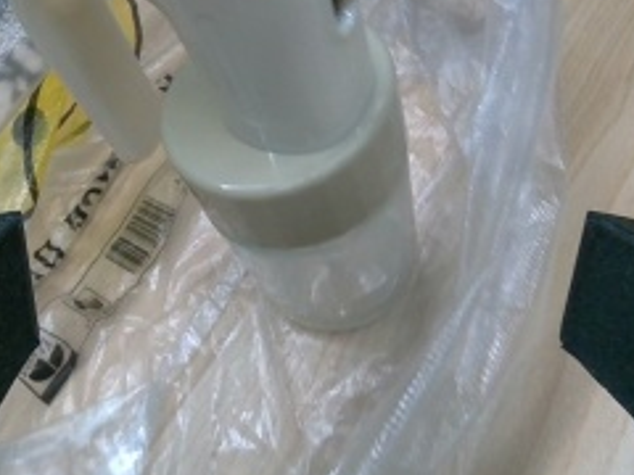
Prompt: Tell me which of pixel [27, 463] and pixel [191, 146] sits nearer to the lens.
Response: Pixel [191, 146]

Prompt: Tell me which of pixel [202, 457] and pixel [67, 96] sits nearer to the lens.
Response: Pixel [202, 457]

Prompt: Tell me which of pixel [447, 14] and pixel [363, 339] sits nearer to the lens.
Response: Pixel [363, 339]

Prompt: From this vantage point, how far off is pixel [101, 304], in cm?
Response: 24.2 centimeters

